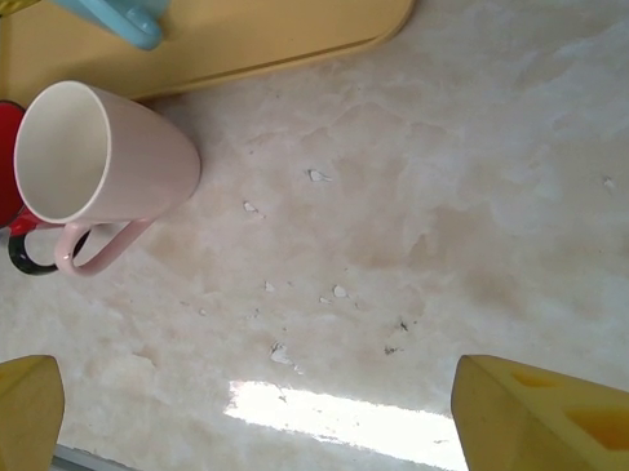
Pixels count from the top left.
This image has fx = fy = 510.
Suppose the pale pink mug at (109, 134) gets flicked horizontally so it leaves the picture as soon as possible. Does it go right or left?
Left
For the pale pink mug at (109, 134) to be deleted by the crop, which half of the frame should be trimmed off, right or left?
Left
